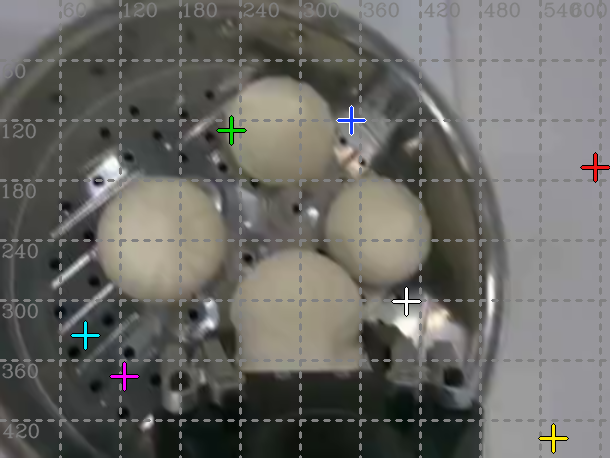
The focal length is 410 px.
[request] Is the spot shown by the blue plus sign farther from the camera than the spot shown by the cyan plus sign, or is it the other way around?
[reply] Looks like the spot shown by the blue plus sign.
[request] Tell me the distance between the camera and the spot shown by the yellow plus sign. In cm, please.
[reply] Estimated at 40.7 centimeters.
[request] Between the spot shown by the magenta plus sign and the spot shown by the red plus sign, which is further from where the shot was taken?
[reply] The more distant is the spot shown by the red plus sign.
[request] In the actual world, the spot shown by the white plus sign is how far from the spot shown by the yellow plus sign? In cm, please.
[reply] Around 25.7 centimeters, point to point.
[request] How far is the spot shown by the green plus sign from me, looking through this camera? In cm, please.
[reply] Roughly 26.6 centimeters.
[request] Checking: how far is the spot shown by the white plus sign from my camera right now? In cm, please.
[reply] Approximately 29.2 centimeters.
